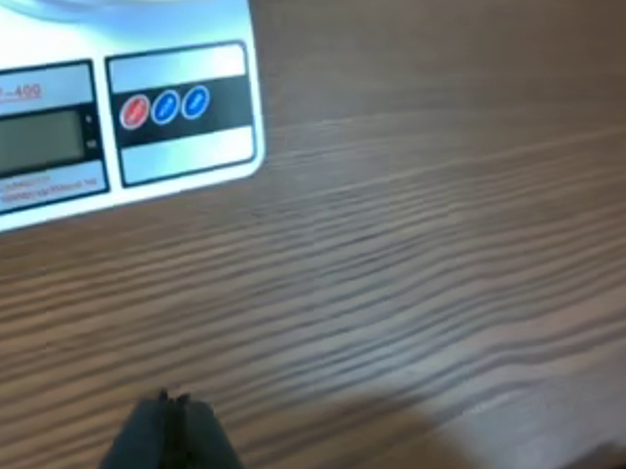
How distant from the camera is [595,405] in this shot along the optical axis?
48.9 cm

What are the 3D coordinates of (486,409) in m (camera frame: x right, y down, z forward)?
(0.098, 0.102, 0.431)

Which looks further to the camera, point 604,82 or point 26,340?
point 604,82

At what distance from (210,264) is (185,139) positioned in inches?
2.50

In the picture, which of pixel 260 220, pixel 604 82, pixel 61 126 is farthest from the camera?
pixel 604 82

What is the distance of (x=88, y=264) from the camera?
28.5 centimetres

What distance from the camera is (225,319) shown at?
32.6 cm

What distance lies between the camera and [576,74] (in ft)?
1.522

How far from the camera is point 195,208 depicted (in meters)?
0.314

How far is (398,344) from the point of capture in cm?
39.0

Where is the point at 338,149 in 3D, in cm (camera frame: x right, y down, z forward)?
(1.2, -4.4, 35.9)

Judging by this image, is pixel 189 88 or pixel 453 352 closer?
pixel 189 88

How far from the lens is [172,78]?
0.281 meters

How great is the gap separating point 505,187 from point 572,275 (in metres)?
0.082

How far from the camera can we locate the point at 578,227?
1.546ft

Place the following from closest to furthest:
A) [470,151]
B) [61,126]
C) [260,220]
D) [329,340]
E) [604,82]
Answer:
[61,126]
[260,220]
[329,340]
[470,151]
[604,82]

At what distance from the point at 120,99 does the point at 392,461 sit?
247mm

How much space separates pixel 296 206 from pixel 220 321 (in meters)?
0.069

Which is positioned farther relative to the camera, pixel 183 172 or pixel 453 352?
pixel 453 352

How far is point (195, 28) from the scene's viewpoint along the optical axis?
0.284 m

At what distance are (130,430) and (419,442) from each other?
34.3 centimetres

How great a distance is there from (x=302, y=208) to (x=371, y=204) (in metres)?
0.044

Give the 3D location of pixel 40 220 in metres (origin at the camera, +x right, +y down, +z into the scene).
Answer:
(-0.108, -0.005, 0.258)
